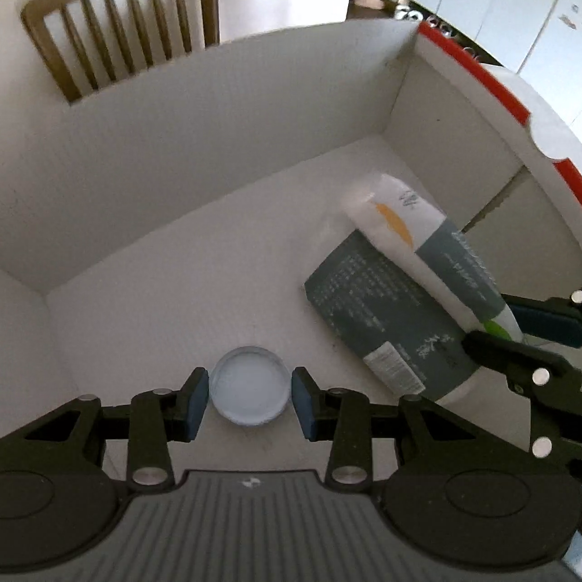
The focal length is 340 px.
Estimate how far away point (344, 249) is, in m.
0.164
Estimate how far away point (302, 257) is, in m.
0.196
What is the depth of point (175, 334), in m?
0.183
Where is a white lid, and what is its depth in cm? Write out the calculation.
Position in the image: (249, 388)
Edge pixels: (249, 346), (249, 425)
Apparent size = 425 - 346 = 79 px
Actual size ≈ 4.0 cm
Depth = focal length * actual size / apparent size = 340 * 4.0 / 79 = 17.2 cm
